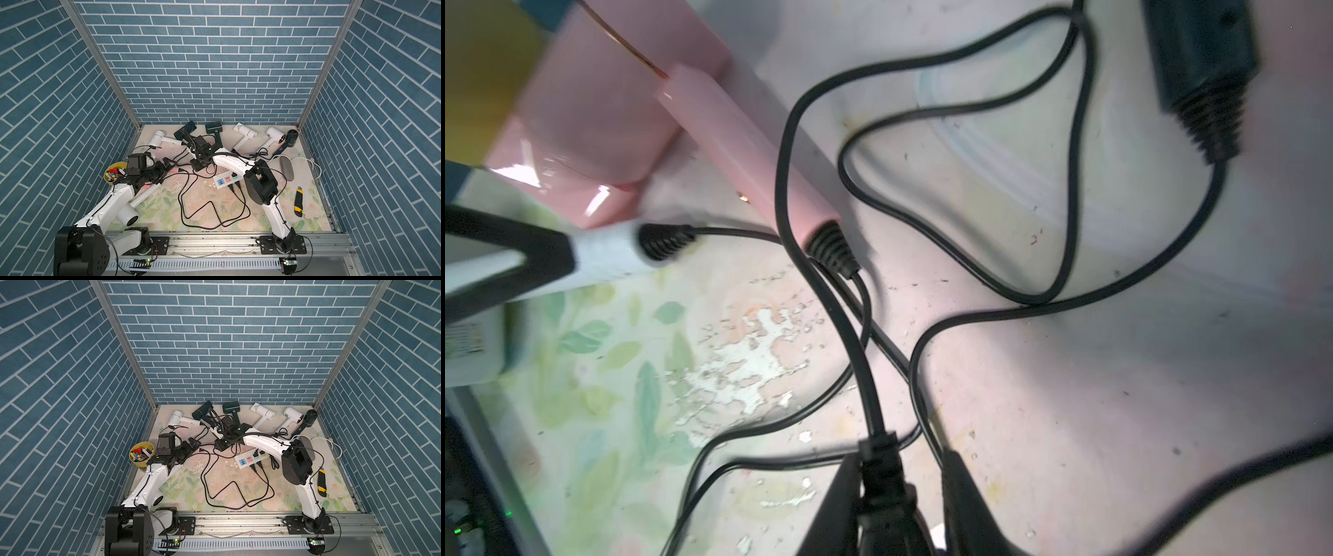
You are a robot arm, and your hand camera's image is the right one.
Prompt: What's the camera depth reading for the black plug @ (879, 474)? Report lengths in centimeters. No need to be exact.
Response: roughly 8cm

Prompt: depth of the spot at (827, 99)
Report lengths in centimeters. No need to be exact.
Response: roughly 20cm

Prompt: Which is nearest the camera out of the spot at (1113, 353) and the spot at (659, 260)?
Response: the spot at (1113, 353)

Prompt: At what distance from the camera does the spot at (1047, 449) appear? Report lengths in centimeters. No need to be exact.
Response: roughly 16cm

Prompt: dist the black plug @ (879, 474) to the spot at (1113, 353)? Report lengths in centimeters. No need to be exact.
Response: roughly 13cm

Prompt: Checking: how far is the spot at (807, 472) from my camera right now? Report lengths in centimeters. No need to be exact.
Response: roughly 19cm

